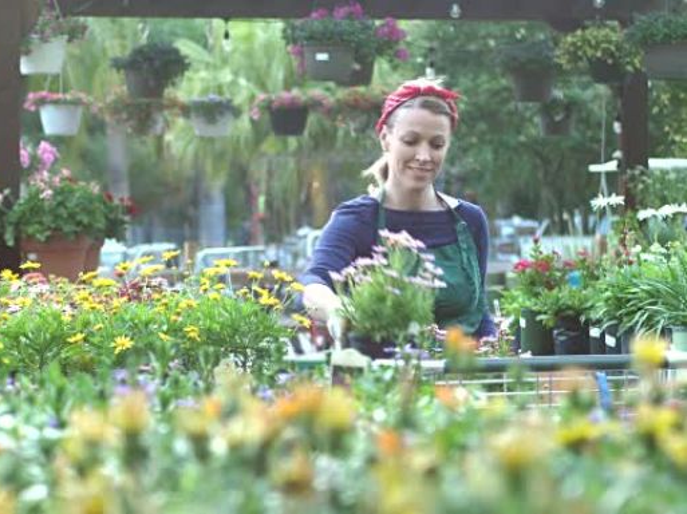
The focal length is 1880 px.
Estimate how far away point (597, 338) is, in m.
9.164
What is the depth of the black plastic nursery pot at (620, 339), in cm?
868.0
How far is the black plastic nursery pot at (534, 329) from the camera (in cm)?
1009.4
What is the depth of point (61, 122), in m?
16.078
